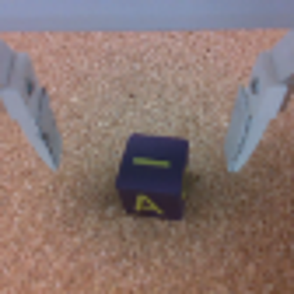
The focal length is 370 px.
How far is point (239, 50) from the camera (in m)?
0.280
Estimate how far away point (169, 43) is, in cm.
29.3
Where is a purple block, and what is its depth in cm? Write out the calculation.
Pixel: (152, 180)
Edges: (148, 214), (154, 137)
Apparent span = √((154 - 148)² + (214 - 137)²) = 77 px
Actual span ≈ 4.3 cm
Distance = focal length · actual span / apparent span = 370 · 4.3 / 77 = 20.7 cm
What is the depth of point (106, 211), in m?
0.220
